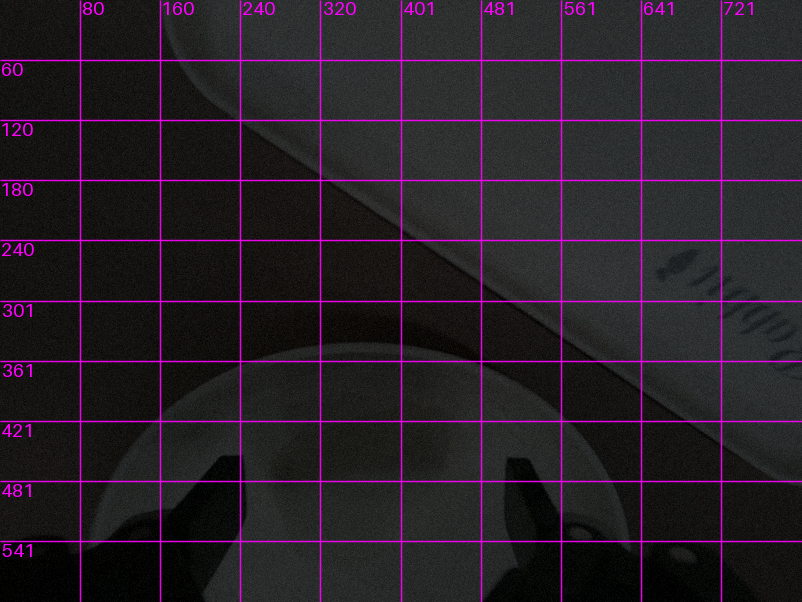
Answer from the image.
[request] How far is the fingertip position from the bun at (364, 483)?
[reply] 0.023 meters
